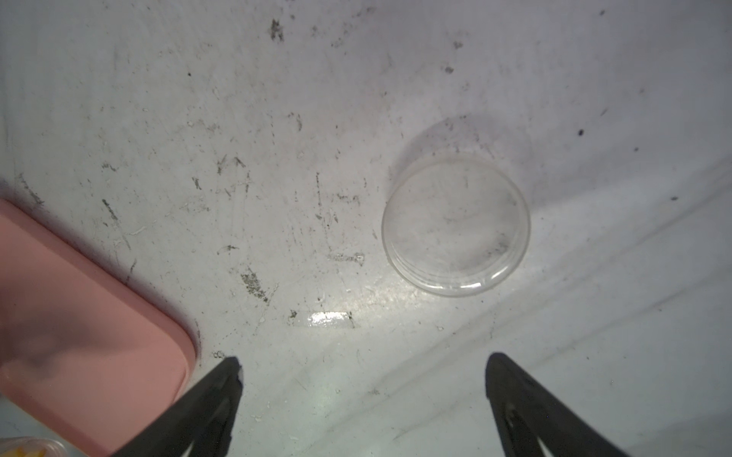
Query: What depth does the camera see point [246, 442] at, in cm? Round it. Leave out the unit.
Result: 25
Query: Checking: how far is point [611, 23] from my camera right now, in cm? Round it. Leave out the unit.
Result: 9
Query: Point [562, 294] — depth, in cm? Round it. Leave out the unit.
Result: 13
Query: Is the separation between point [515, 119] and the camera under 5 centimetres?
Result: No
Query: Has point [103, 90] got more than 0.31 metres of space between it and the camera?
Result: No
